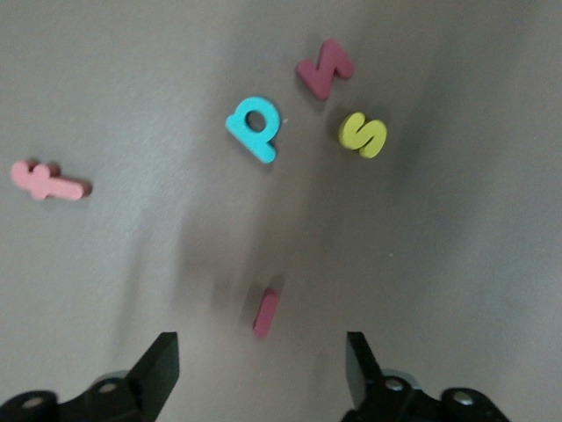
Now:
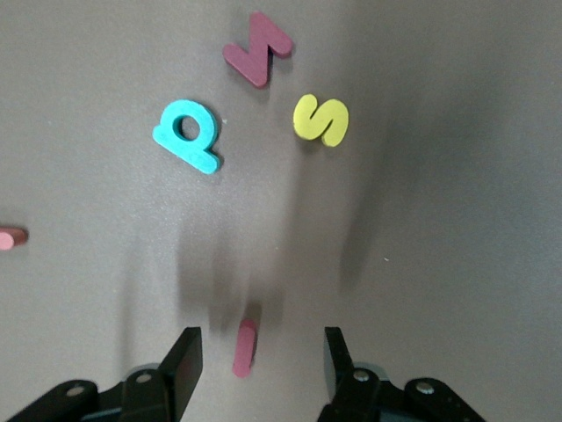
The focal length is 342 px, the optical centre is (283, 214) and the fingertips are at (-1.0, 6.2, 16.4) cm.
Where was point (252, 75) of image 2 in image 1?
[318, 88]
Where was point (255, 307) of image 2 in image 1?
[280, 279]
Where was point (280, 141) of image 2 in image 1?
[326, 146]
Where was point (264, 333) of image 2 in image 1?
[282, 303]
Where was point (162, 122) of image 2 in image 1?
[237, 113]
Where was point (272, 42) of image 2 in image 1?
[339, 65]
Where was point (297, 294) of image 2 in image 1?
[315, 273]
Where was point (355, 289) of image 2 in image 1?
[362, 276]
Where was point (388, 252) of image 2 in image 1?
[393, 249]
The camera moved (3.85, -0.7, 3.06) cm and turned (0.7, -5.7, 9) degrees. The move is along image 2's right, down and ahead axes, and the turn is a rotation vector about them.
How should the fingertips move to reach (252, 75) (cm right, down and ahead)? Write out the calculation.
Match in image 1: (318, 88)
Lens distortion: small
Without the rotation = (318, 88) rotated by (-0.7, 5.7, -9) degrees = (332, 85)
Parallax in x = 332 - 252 = 80 px
Pixels from centre = 332 - 283 = 49 px
Depth = (focal length · move right - pixels from centre · move ahead) / parallax = (342 · 3.85 - 49 · 3.06) / 80 = (1316.7 - 149.94) / 80 = 1166.76 / 80 = 14.6 cm
Right of the camera = (x - centre x) · depth / focal length = (252 - 283) · 14.6 / 342 = -1.3 cm
Down from the camera = (y - centre y) · depth / focal length = (75 - 214) · 14.6 / 342 = -5.9 cm
Offset = (right, down, depth) - fingertips = (-1.3, -5.9, 14.6) - (-1.0, 6.2, 16.4) = (-0.3, -12.1, -1.8) cm
Between the fingers? no
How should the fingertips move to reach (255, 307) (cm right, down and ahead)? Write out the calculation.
Match in image 1: (280, 279)
Lens distortion: small
Without the rotation = (280, 279) rotated by (-0.7, 5.7, -9) degrees = (325, 281)
Parallax in x = 325 - 255 = 70 px
Pixels from centre = 325 - 283 = 42 px
Depth = (focal length · move right - pixels from centre · move ahead) / parallax = (342 · 3.85 - 42 · 3.06) / 70 = (1316.7 - 128.52) / 70 = 1188.18 / 70 = 17.0 cm
Right of the camera = (x - centre x) · depth / focal length = (255 - 283) · 17.0 / 342 = -1.4 cm
Down from the camera = (y - centre y) · depth / focal length = (307 - 214) · 17.0 / 342 = 4.6 cm
Offset = (right, down, depth) - fingertips = (-1.4, 4.6, 17.0) - (-1.0, 6.2, 16.4) = (-0.4, -1.6, 0.6) cm
Between the fingers? maybe
